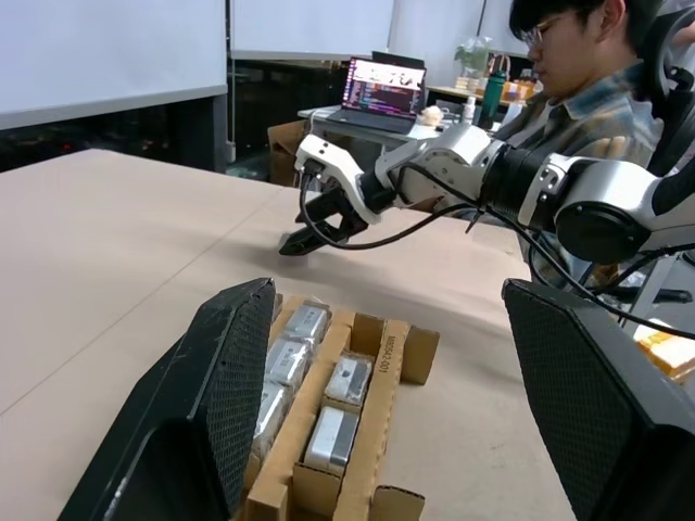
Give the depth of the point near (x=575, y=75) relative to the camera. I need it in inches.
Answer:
Approx. 30.3 inches
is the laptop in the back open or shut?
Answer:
Open, screen on
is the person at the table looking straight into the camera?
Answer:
No, their head is turned to the side.
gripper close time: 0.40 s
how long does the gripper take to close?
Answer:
The gripper takes 0.40 s to close.
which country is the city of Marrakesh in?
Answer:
Morocco
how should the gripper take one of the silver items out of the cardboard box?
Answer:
Grip its sides gently, lift straight up
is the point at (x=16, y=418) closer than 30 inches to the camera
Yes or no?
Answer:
Yes
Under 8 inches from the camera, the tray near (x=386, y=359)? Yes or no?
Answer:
No
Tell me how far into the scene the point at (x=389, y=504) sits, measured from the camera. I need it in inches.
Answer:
Approx. 8.5 inches
